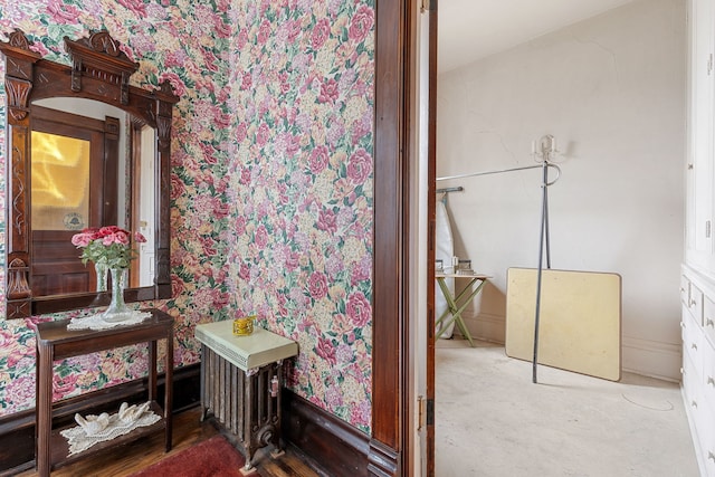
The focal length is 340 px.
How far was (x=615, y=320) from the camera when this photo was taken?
8.57ft

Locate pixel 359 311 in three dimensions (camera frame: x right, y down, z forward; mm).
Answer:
(7, 316, 1460)

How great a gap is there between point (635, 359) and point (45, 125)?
14.1ft

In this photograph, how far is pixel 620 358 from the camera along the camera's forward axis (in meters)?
2.61

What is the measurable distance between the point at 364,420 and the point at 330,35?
5.76 feet

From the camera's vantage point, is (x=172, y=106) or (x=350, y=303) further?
(x=172, y=106)

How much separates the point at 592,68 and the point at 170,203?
3.59 m

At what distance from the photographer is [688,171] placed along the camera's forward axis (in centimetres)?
225

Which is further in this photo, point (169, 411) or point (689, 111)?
point (689, 111)

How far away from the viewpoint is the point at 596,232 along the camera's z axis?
2955mm

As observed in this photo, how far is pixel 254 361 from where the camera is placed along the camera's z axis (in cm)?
158

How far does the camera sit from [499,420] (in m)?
2.08

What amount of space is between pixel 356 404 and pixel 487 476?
74 centimetres

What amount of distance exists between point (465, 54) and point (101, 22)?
3204 mm

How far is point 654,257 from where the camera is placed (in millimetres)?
2713

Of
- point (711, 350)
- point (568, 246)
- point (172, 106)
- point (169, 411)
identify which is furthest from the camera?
point (568, 246)

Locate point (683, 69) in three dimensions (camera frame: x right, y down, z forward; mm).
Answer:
(2505, -1298, 2578)

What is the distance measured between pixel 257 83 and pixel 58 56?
977 millimetres

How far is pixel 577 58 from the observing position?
3.04 metres

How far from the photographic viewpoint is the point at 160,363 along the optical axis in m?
2.08

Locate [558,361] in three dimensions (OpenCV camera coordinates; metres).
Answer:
(1.72, 1.05, 2.87)

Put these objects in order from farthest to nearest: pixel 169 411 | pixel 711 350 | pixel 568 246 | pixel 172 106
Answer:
pixel 568 246 → pixel 172 106 → pixel 169 411 → pixel 711 350

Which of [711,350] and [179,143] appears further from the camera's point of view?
[179,143]
